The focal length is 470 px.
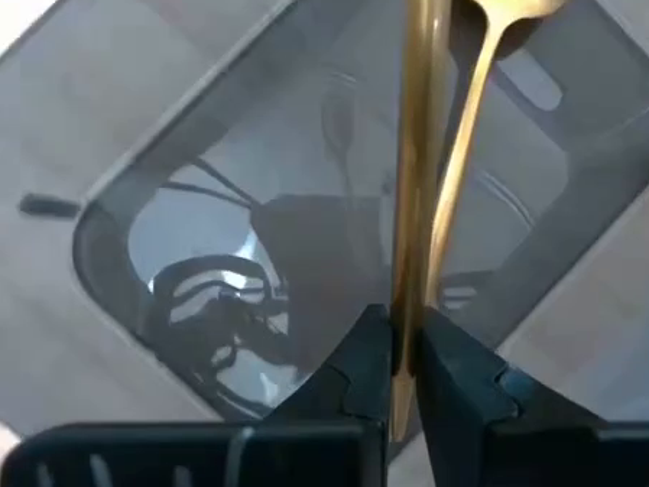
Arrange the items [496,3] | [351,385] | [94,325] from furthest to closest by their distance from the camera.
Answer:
1. [94,325]
2. [496,3]
3. [351,385]

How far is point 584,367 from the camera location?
0.14 meters

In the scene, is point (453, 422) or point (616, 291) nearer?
point (453, 422)

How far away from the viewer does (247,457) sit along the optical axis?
0.118 ft

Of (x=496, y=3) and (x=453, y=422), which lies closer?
(x=453, y=422)

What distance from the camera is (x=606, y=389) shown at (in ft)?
0.46

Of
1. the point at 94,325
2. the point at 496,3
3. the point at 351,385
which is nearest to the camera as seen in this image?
the point at 351,385

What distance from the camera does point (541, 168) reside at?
0.14m

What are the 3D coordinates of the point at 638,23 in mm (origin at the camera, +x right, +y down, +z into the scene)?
(100, -70, 140)

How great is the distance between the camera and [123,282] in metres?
0.15

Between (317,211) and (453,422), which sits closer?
(453,422)

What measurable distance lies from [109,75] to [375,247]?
9.6cm

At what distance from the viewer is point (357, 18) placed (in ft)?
0.47

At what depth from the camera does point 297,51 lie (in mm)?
145

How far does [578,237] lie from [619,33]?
6.6 cm

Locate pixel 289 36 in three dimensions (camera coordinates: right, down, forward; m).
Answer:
(-0.010, -0.063, 0.145)

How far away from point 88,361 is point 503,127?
14.5 cm

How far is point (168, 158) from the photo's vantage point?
0.15 meters

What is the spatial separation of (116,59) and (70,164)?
0.03 metres

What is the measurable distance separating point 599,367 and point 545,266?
3.6cm

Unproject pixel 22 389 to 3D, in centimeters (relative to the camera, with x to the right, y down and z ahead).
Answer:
(-9.0, 4.4, 14.7)

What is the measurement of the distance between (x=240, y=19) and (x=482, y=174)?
0.09 m

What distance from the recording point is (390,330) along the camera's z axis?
0.293 ft
